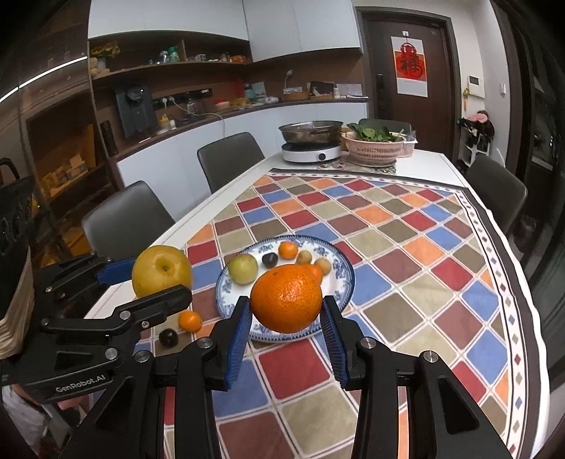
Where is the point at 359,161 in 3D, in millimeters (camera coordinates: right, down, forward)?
(269, -299, 721)

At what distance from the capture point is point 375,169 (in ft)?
2.29

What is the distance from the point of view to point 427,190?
21.23 inches

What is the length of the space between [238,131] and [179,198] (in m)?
0.71

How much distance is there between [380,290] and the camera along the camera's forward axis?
301 millimetres

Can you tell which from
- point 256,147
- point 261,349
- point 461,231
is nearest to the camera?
point 261,349

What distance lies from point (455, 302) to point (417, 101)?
2276 millimetres

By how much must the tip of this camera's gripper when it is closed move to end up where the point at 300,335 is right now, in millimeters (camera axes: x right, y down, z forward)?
(17, 77, 121)

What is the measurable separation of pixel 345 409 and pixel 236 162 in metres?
1.02

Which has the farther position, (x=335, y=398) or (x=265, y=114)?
(x=265, y=114)

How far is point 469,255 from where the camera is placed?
313mm

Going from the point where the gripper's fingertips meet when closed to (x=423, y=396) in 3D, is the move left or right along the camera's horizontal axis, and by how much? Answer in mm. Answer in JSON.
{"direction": "right", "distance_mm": 44}

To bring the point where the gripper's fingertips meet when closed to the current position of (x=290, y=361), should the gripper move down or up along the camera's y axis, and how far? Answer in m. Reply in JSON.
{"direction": "down", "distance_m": 0.107}

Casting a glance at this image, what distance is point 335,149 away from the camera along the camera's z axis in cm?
77.1

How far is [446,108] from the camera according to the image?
1.43 m

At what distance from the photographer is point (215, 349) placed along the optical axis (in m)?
0.07

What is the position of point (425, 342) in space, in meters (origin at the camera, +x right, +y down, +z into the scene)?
(0.181, 0.128, 0.218)

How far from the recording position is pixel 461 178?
595 millimetres

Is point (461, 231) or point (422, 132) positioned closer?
point (461, 231)

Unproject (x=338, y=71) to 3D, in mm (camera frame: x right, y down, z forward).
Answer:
(508, -1641, 1561)

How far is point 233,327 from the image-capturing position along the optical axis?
8.7 cm

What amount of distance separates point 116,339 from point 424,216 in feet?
1.83

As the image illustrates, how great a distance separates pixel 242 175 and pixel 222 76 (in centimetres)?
165.7

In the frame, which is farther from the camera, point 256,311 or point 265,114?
point 265,114

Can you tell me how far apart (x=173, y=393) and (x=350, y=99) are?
208.1cm

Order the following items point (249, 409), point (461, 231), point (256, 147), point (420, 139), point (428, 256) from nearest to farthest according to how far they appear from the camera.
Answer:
point (249, 409) < point (428, 256) < point (461, 231) < point (256, 147) < point (420, 139)

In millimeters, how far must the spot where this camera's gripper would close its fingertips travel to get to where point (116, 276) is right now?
135
